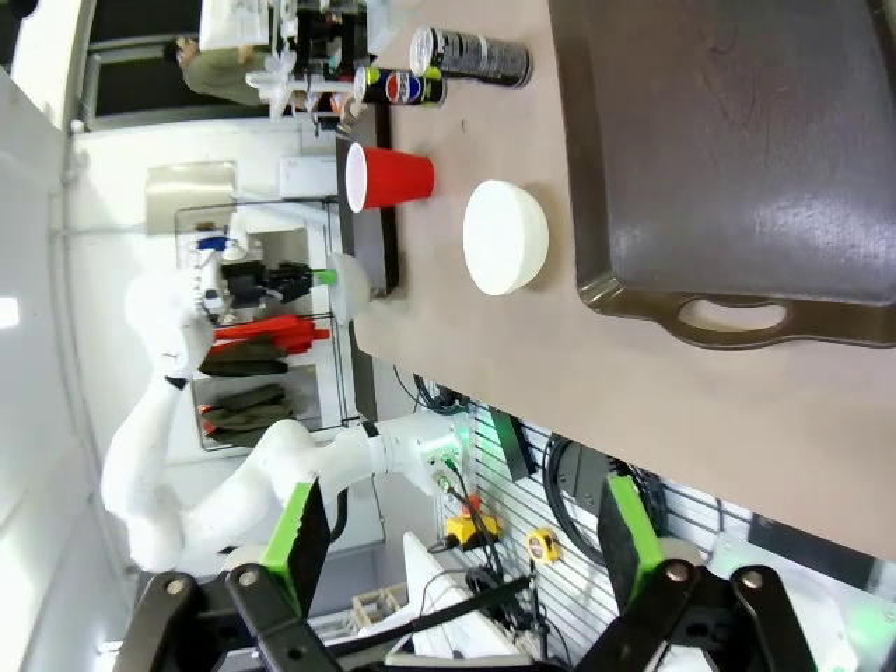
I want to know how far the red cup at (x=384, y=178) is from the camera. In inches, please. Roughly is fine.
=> The red cup at (x=384, y=178) sits about 25 in away.
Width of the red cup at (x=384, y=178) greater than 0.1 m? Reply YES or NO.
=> NO
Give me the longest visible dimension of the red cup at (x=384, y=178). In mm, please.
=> Around 125 mm long.
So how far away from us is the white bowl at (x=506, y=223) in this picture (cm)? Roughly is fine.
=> I'd say 46 cm.
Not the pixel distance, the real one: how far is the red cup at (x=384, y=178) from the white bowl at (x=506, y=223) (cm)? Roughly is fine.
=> I get 25 cm.
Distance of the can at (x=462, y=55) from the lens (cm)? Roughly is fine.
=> I'd estimate 42 cm.
